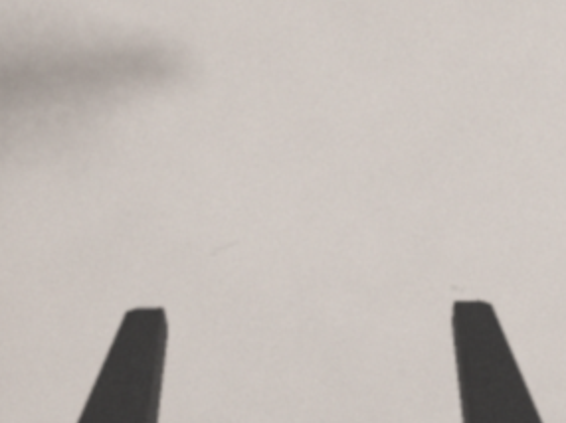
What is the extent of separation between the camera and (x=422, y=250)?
178 millimetres

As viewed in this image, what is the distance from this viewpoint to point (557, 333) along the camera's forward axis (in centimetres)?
18.6

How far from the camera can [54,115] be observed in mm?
169

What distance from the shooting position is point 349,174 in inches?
6.72
